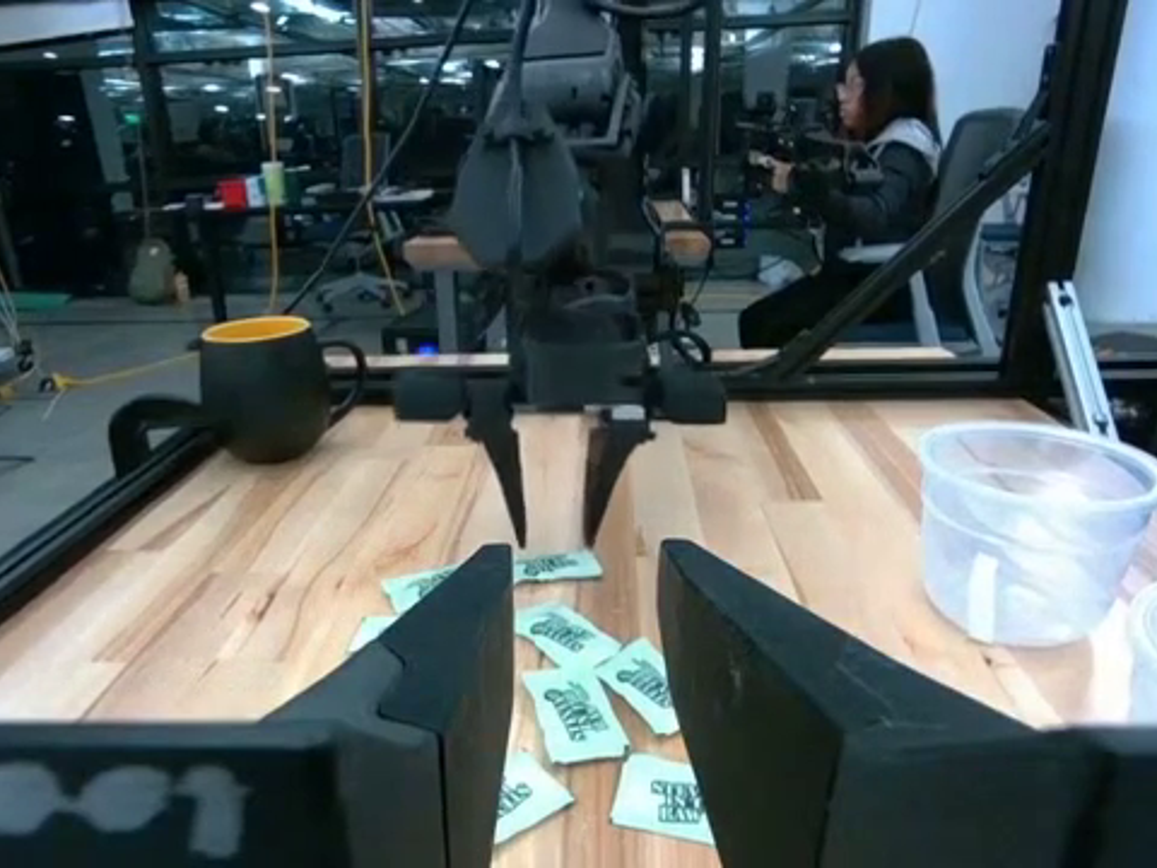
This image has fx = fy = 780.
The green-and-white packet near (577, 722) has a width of 1.3 inches.
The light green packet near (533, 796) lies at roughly 12.0 inches from the camera.
